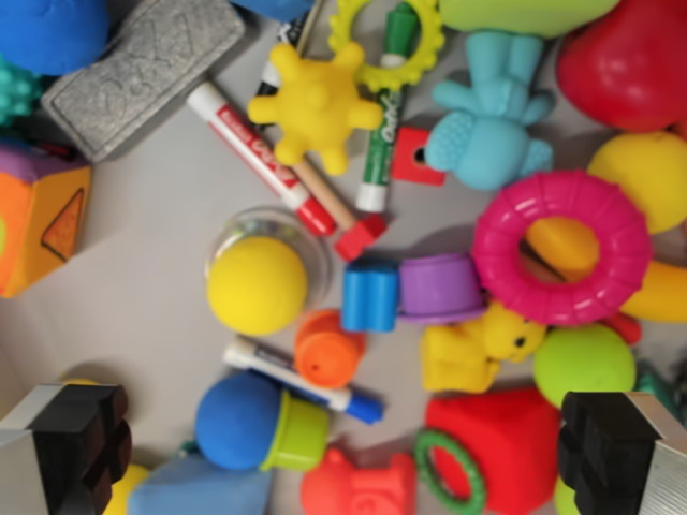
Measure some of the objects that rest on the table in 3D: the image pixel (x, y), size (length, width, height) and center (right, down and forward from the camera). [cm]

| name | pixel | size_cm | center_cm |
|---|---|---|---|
| purple toy cup | [440, 289] | [4.9, 3.8, 5.8] | [5.9, 1.4, 34.6] |
| blue marker | [243, 353] | [12.0, 1.9, 2.2] | [-2.6, 8.7, 39.1] |

